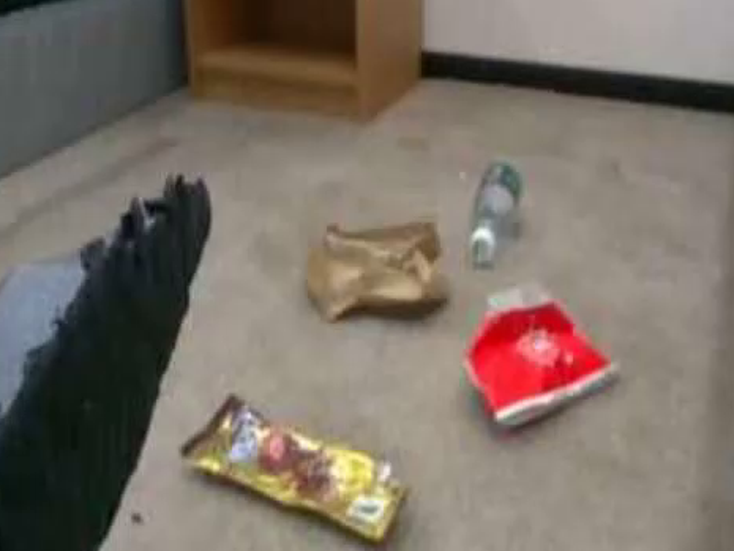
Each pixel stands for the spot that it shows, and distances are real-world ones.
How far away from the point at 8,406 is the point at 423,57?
1732 mm

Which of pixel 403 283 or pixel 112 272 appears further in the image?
pixel 403 283

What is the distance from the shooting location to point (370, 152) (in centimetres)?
136.7

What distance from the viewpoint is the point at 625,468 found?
2.268 feet

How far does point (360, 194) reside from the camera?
4.014ft

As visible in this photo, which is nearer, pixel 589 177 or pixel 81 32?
pixel 589 177

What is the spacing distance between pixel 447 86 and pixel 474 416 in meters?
1.039

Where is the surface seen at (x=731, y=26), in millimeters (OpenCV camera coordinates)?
(736, -376, 1450)

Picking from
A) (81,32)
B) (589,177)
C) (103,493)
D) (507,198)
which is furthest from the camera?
(81,32)

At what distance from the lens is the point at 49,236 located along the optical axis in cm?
112.3

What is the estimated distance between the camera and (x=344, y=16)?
5.806 feet

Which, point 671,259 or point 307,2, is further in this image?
point 307,2

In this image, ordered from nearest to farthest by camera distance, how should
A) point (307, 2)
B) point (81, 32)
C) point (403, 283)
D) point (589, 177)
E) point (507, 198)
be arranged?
point (403, 283) → point (507, 198) → point (589, 177) → point (81, 32) → point (307, 2)

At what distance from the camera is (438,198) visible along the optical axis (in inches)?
47.39

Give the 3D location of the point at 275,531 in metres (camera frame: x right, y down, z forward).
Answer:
(-0.072, 0.157, 0.656)

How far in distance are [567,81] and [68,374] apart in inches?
64.71

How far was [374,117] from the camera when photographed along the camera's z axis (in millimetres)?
1532

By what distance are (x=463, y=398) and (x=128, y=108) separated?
39.63 inches

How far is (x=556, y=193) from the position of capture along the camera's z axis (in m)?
1.200

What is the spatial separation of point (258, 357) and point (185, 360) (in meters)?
0.079

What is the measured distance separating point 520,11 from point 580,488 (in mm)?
1131

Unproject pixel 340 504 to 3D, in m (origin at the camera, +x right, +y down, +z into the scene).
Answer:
(-0.019, 0.142, 0.655)

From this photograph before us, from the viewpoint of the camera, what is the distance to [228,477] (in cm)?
70.3
